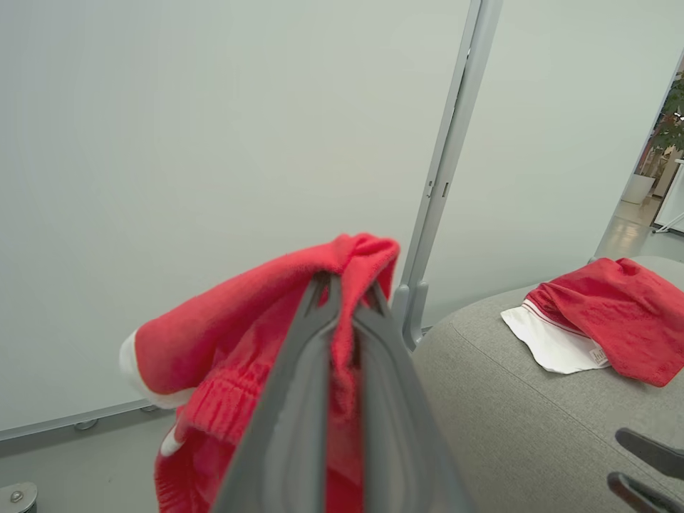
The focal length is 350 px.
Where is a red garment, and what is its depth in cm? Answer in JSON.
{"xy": [609, 300], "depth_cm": 47.1}
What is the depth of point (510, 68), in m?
0.743
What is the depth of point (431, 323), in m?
1.007
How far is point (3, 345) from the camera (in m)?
0.471
